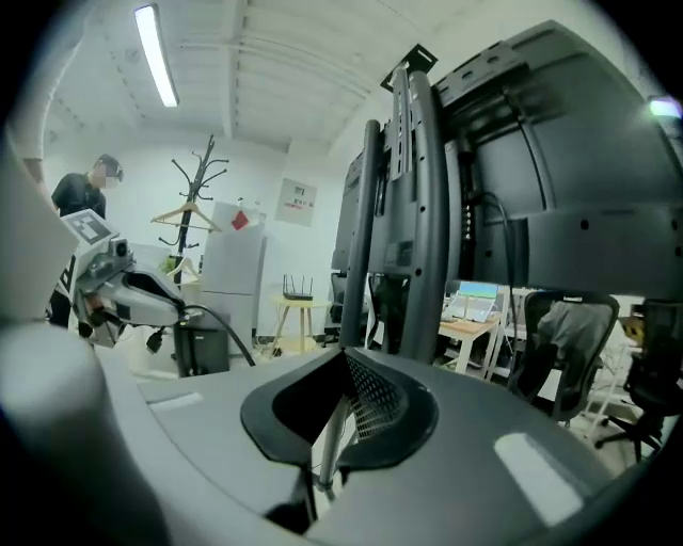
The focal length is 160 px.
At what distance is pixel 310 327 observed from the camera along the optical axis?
65.05 inches

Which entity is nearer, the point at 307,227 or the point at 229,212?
the point at 229,212

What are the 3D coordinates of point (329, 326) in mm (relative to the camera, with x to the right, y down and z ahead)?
(-213, 859, 2360)

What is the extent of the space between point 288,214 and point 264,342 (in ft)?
5.466

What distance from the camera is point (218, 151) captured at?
5.202ft

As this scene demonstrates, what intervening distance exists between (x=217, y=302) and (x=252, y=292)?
0.352m

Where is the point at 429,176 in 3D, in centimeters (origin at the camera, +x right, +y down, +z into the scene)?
(12.8, -14.0, 20.3)

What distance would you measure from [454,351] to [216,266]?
2506 mm

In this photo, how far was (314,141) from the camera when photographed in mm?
2039

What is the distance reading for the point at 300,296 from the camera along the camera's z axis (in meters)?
1.436

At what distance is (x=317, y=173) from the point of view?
2.093 metres

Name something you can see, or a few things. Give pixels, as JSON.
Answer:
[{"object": "coat rack", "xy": [196, 180]}, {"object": "cable", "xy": [311, 497]}]

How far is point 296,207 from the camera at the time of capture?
198.0cm

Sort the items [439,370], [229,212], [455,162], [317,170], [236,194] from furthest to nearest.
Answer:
[317,170]
[236,194]
[229,212]
[455,162]
[439,370]

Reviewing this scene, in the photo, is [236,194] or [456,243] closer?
[456,243]

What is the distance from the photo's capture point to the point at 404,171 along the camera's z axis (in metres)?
0.311

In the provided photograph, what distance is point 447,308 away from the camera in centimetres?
116.8

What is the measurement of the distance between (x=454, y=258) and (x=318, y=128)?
2530 millimetres
